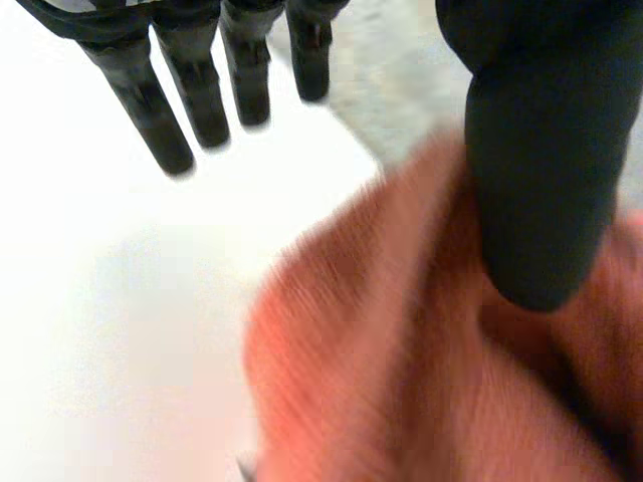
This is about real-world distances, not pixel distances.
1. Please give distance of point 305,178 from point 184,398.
31.3 centimetres
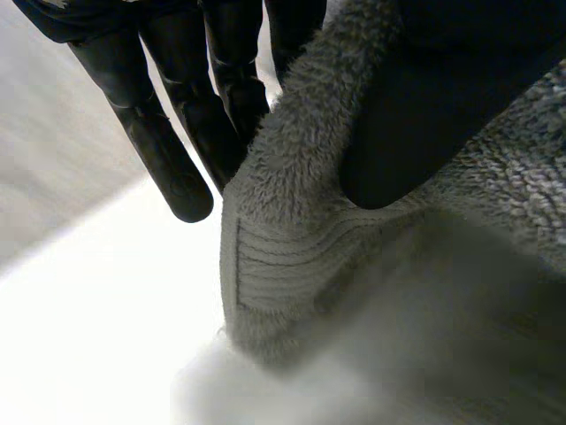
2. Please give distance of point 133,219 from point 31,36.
28.7 centimetres
